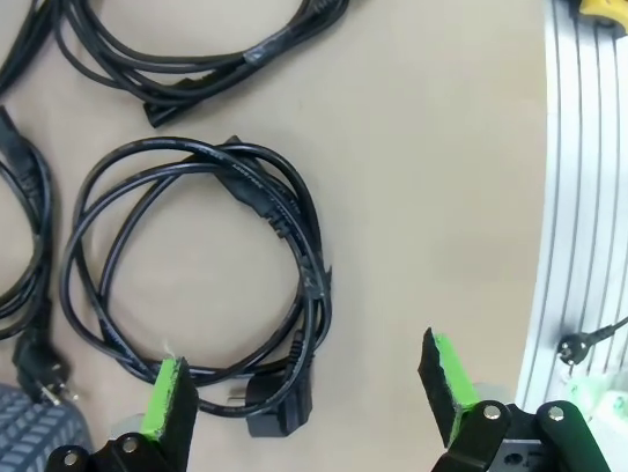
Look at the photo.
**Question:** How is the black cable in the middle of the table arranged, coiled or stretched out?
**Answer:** coiled in a loop

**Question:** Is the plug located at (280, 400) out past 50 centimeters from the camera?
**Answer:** no

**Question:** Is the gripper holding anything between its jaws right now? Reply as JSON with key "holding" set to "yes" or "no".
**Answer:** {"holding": "no"}

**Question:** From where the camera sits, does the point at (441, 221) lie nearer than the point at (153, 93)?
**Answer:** no

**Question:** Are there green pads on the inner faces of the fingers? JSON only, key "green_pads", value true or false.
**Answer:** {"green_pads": true}

